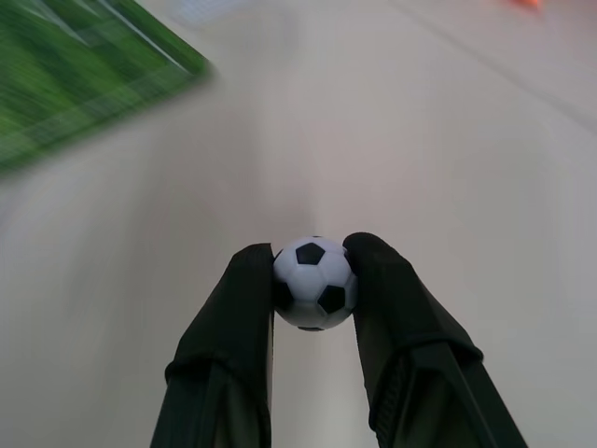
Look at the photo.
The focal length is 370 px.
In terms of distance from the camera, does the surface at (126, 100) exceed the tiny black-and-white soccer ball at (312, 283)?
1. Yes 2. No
1. Yes
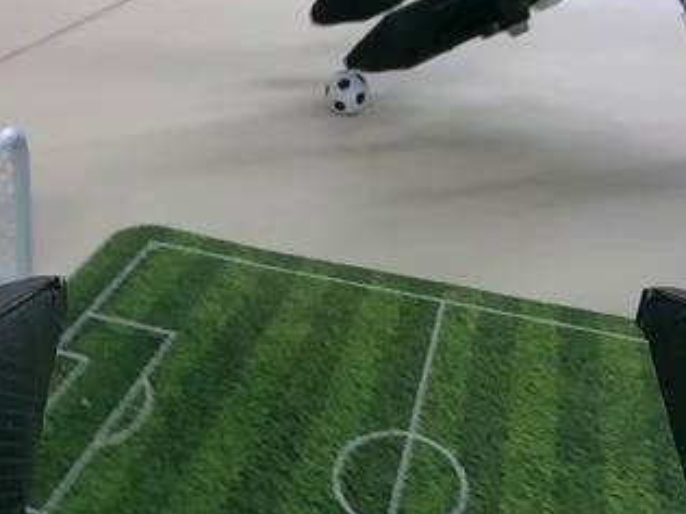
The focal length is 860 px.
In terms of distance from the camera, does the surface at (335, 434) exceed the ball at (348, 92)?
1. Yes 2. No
2. No
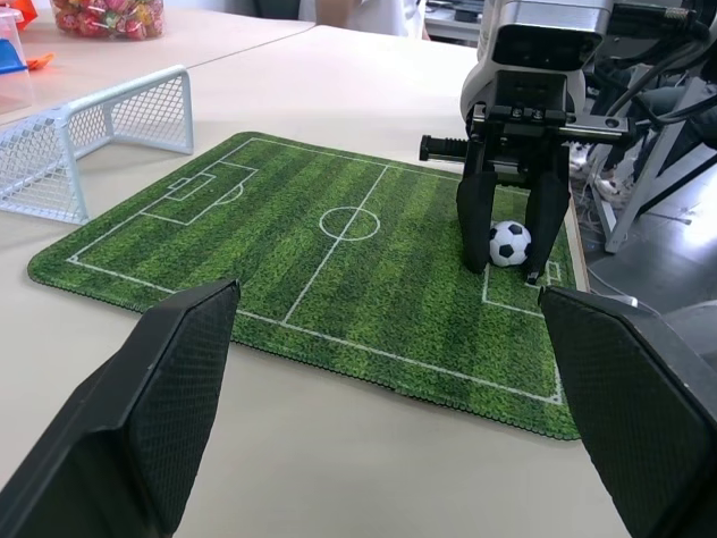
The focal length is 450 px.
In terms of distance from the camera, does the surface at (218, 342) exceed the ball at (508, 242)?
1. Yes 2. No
2. No
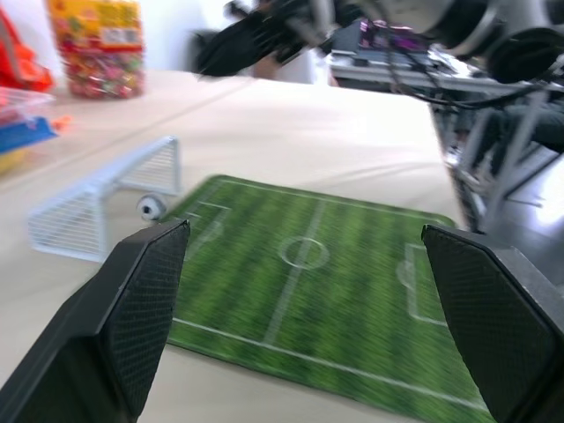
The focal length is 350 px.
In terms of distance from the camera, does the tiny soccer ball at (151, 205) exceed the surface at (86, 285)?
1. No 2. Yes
2. Yes
